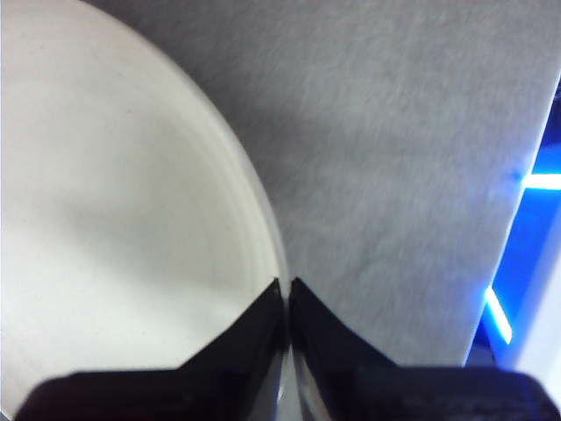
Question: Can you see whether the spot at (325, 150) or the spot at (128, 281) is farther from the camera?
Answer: the spot at (325, 150)

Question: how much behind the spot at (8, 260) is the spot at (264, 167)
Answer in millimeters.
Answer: about 80 mm

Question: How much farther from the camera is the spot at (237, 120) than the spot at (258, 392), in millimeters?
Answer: about 176 mm

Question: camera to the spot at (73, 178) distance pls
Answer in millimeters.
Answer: about 167 mm

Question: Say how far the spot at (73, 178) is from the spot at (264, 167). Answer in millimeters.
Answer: about 120 mm

